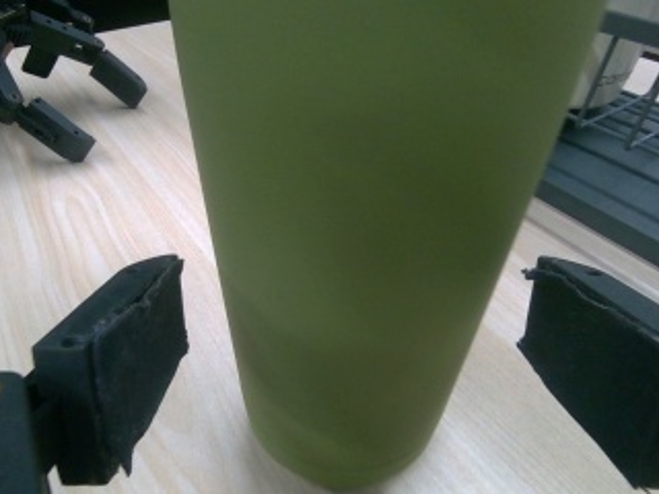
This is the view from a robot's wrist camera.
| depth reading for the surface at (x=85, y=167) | 283 mm |
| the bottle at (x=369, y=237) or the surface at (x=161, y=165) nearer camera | The bottle at (x=369, y=237) |
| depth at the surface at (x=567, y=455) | 162 mm |
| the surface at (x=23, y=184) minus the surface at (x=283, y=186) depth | 195 mm |
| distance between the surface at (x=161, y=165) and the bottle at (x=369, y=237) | 247 mm |
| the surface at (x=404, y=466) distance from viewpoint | 150 mm |
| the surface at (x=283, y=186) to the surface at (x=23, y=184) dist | 268 mm |
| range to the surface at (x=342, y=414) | 114 mm |
